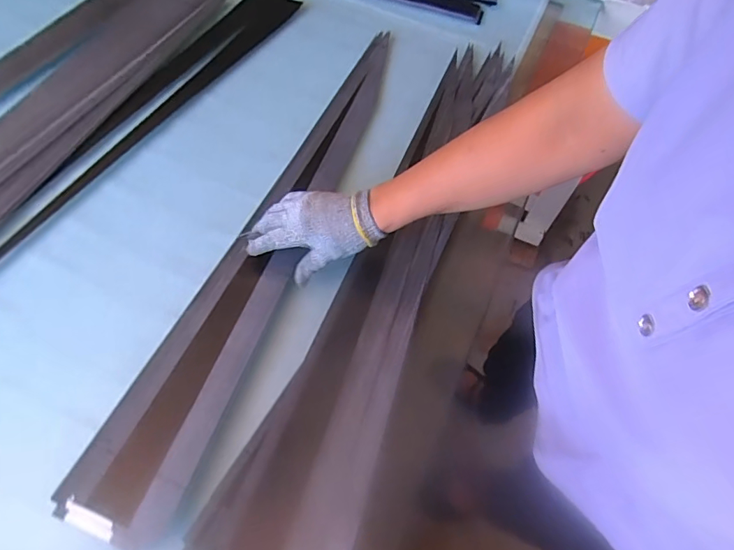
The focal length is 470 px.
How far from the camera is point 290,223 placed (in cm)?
52.5

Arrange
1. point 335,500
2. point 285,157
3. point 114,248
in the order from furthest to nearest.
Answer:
point 285,157 → point 114,248 → point 335,500

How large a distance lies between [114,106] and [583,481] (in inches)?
30.48

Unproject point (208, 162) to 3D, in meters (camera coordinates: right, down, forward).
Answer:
(-0.231, -0.163, 0.689)

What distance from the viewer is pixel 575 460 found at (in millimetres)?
407

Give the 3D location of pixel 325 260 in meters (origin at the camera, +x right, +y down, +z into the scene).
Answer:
(-0.048, -0.017, 0.549)

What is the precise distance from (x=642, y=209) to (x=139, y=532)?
0.49m

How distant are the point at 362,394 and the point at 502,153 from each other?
0.29 meters

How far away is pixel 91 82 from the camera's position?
0.71 m

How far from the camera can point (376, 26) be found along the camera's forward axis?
0.84 meters

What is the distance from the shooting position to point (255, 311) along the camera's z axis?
0.55 m

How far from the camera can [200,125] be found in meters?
0.71

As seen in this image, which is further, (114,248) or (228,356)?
(114,248)

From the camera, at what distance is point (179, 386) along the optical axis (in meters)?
0.51

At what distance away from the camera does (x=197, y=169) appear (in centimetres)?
68.3

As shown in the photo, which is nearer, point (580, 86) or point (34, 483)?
point (580, 86)

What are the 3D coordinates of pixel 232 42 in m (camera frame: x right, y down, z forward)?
(-0.228, -0.394, 0.801)

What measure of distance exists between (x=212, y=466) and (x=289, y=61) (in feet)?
2.12

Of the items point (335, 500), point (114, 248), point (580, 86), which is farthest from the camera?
point (114, 248)

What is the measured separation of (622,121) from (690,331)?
0.22m

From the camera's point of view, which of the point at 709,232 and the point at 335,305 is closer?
the point at 709,232

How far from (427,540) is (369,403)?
815 millimetres

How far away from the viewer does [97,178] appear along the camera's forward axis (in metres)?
0.65
